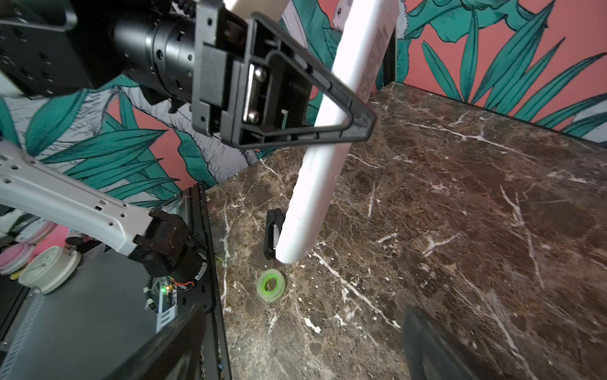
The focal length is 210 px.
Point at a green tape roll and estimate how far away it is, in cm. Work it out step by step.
Location: (270, 275)
Edge pixels: (261, 275), (281, 295)
Span in the image = √((281 - 261)² + (295 - 275)²) = 28 px
Real span ≈ 5.2 cm
Distance = focal length × real span / span in the image = 210 × 5.2 / 28 = 39.0 cm
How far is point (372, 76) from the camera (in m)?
0.126
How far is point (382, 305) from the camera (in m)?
0.318
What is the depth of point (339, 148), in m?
0.137
